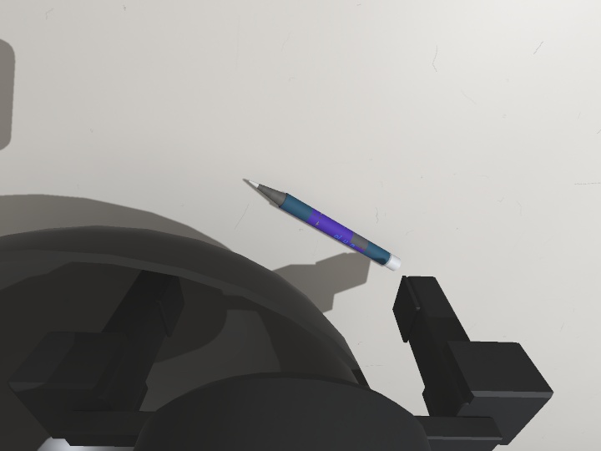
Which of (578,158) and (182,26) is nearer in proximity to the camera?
(182,26)

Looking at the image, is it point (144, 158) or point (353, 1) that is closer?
point (353, 1)

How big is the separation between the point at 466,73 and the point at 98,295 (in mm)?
193

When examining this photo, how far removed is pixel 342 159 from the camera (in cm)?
12.8

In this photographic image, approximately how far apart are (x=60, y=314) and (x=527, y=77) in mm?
236

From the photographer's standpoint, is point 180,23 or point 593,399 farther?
point 593,399

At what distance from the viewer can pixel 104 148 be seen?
12.0 centimetres

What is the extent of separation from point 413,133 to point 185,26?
0.092 m

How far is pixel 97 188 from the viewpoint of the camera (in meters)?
0.129

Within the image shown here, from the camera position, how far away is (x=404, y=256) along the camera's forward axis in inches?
6.22

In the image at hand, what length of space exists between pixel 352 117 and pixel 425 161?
1.50 inches

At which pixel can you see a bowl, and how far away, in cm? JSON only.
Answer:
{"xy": [200, 333], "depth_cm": 17.5}

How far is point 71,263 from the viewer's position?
0.133 m

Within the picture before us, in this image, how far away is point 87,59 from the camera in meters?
0.104

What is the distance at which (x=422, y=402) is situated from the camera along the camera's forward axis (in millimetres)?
238

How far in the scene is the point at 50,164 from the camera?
0.401 feet

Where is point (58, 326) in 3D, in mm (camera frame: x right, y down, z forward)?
(-127, 53, 159)

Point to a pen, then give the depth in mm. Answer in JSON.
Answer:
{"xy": [330, 226], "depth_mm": 137}

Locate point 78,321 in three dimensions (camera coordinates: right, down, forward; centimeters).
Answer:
(-11.9, 5.2, 16.2)
